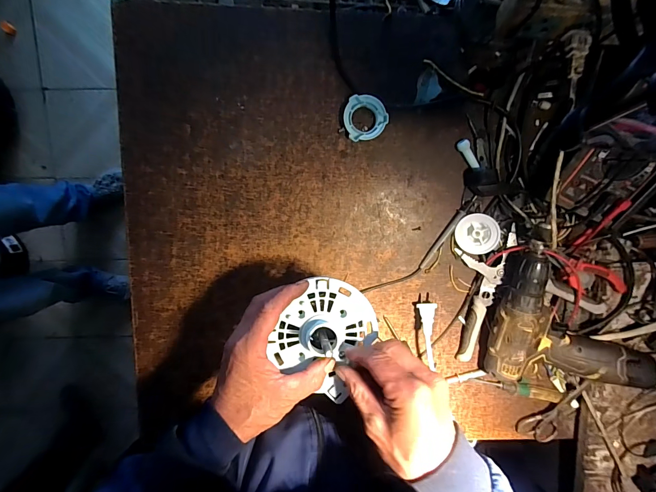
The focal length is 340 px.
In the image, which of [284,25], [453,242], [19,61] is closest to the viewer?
[284,25]

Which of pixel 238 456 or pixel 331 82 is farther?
pixel 331 82

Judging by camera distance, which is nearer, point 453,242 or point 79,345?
point 453,242

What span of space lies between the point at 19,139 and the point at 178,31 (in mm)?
1177

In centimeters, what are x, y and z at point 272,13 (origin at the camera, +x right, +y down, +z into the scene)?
(-6.7, -28.0, 40.5)

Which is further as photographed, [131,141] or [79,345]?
[79,345]

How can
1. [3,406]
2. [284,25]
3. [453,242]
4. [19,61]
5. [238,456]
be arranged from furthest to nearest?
[3,406]
[19,61]
[453,242]
[284,25]
[238,456]

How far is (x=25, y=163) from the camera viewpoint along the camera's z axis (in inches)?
46.21

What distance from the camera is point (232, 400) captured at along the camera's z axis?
30.2 centimetres

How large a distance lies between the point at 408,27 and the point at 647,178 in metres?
0.34

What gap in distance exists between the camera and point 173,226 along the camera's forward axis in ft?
1.44

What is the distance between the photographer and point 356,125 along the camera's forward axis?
0.43 meters

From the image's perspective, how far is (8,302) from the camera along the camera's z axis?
0.83m

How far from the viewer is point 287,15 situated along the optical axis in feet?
1.33

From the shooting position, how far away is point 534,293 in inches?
16.34

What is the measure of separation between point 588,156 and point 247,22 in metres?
0.43

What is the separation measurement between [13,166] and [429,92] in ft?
4.65

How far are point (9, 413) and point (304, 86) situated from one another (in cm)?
176.2

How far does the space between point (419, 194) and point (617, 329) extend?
1.109 ft

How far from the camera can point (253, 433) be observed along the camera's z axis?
30.5cm

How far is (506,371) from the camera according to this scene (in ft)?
1.49

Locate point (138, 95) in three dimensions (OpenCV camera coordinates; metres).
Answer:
(-0.230, -0.183, 0.409)

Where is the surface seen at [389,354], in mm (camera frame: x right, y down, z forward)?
(57, 99, 309)
